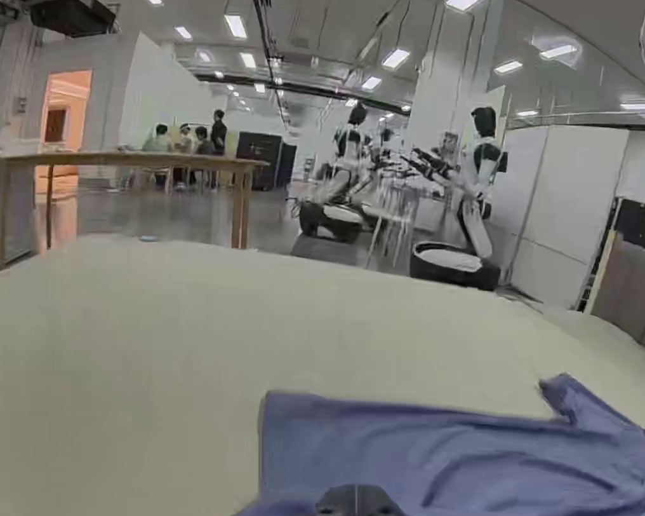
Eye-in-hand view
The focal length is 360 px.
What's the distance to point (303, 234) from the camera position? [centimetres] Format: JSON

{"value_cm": 413.3}

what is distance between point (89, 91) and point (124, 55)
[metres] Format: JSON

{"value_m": 0.917}

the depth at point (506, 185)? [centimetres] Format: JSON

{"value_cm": 375.4}

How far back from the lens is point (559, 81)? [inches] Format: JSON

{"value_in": 286.7}

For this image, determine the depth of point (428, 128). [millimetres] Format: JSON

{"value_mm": 5779}

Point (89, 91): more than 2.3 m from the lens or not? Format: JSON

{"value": true}

